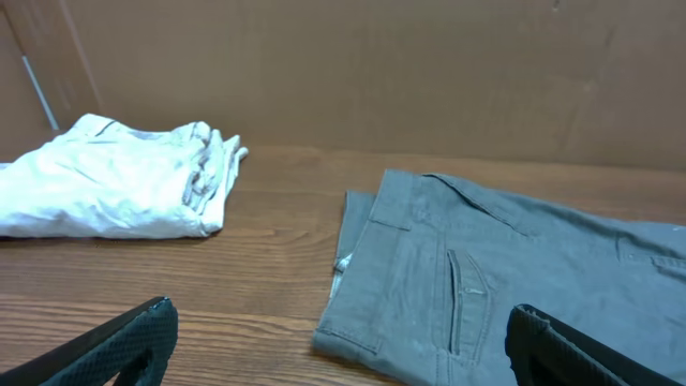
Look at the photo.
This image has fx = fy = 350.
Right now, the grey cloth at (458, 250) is 11.9 inches from the gripper tips.
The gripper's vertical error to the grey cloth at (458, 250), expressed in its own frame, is 5.7 inches down.
